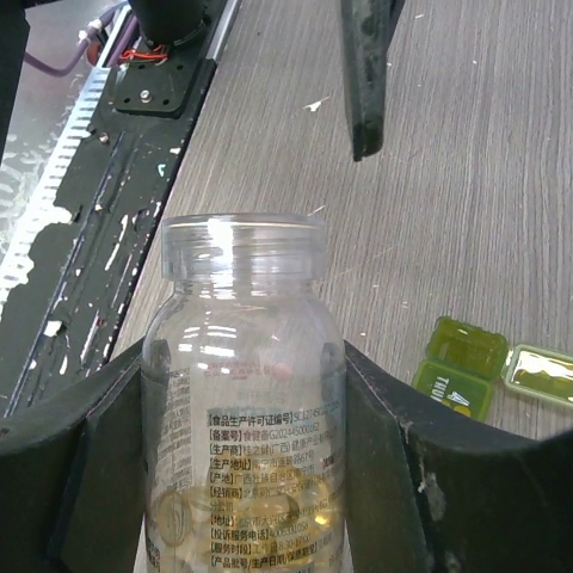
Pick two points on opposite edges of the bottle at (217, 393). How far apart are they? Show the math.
Real span ≈ 4.7 cm
Edge pixels: (142, 393), (344, 393)
Span in the image = 344 − 142 = 202 px
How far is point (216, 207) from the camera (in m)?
0.369
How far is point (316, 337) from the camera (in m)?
0.102
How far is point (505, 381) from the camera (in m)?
0.257
